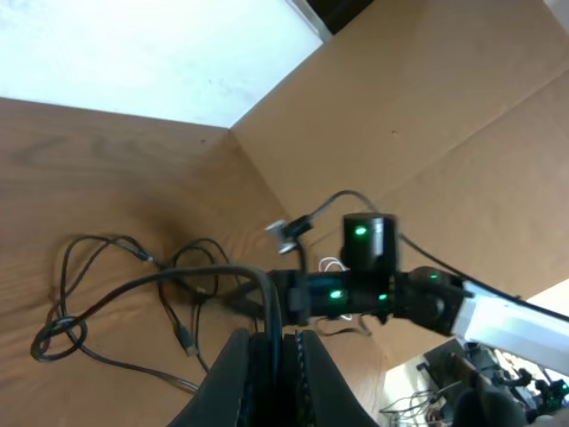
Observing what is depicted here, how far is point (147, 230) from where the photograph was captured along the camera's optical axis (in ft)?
1.94

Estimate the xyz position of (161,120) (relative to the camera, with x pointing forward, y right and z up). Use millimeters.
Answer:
(834, -268, 203)

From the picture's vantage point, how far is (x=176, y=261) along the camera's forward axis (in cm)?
60.3

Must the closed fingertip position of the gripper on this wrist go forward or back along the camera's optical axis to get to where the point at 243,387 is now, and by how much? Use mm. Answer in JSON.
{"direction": "back", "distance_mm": 30}

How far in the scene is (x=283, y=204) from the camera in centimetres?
109.4

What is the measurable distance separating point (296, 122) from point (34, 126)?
654 millimetres

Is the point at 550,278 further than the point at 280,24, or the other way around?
the point at 550,278

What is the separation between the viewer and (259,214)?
0.94 meters

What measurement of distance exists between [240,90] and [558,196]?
2.565ft

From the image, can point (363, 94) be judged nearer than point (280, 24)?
No

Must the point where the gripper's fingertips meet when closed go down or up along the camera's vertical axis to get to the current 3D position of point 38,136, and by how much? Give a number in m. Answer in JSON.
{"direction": "up", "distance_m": 0.140}

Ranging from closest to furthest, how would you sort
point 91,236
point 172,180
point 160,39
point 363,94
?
point 91,236 < point 160,39 < point 172,180 < point 363,94

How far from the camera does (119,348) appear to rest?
439 millimetres

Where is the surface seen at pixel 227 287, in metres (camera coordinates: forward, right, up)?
(0.670, -0.100, -0.129)

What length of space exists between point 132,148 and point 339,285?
0.45m

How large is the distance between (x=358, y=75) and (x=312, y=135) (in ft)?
0.63

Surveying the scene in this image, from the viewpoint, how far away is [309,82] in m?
1.02

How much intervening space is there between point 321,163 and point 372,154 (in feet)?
0.45

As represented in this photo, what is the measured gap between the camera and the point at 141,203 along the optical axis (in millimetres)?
620

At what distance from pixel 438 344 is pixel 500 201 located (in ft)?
1.33

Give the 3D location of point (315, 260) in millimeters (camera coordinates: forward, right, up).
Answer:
(1065, 86, -129)

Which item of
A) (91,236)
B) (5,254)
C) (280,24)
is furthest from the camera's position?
(280,24)

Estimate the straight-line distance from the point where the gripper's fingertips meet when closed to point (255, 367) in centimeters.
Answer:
1.5

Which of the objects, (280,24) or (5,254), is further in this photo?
(280,24)

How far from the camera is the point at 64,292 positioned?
0.42 metres

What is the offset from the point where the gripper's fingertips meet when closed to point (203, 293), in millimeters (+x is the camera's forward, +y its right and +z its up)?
(518, -127, -94)

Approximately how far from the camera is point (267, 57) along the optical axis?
0.89 m
